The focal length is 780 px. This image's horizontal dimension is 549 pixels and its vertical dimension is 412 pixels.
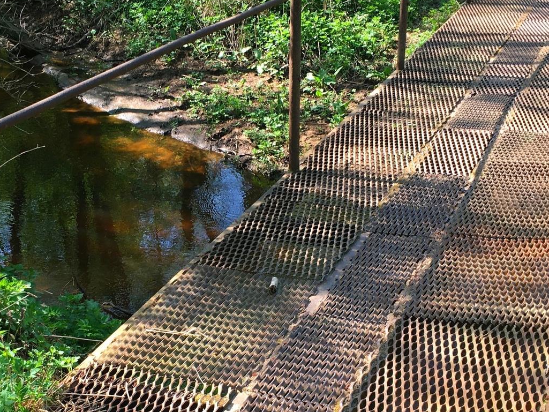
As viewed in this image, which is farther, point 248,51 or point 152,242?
point 248,51

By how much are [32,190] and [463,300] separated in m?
4.87

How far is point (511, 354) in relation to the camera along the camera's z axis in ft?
11.3

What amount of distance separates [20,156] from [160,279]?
294 centimetres

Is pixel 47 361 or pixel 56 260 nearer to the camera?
pixel 47 361

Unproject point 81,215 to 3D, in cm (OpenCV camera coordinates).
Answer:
(-175, 9, 695)

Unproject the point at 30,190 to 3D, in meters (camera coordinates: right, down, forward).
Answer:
(-2.36, -0.15, 7.42)

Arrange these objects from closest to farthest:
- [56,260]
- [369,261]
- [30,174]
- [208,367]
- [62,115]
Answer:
[208,367] → [369,261] → [56,260] → [30,174] → [62,115]

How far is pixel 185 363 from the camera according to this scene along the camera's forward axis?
3347mm

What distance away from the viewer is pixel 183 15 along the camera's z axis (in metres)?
11.3

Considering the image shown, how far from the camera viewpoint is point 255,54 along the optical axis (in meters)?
9.83

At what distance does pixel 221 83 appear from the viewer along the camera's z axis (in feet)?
31.3

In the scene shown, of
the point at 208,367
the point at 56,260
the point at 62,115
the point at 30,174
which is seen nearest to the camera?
the point at 208,367

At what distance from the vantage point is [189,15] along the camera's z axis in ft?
36.8

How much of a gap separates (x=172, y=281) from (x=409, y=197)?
1.72 metres

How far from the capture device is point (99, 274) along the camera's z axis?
600 centimetres

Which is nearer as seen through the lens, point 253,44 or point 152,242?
point 152,242

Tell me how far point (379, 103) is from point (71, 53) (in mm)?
6649

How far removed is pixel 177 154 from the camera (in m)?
8.27

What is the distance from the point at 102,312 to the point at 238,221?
1139 millimetres

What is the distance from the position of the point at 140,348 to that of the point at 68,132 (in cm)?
582

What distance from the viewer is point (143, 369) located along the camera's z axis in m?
3.31

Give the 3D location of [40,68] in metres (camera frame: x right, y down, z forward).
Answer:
(-3.41, -2.00, 11.23)
